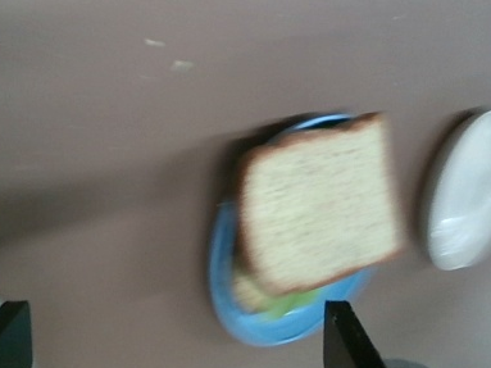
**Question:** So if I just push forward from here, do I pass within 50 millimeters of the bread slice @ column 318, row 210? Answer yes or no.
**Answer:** No.

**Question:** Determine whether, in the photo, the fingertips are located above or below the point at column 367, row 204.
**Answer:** Below.

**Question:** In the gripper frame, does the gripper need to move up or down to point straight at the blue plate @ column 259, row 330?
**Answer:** Down.

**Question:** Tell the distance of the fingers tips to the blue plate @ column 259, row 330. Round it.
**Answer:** ~11 inches.

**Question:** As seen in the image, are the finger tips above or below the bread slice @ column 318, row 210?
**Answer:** Below.

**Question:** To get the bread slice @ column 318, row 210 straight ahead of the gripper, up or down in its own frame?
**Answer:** Down.

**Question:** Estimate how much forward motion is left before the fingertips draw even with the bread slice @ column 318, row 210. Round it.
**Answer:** ~9 inches.

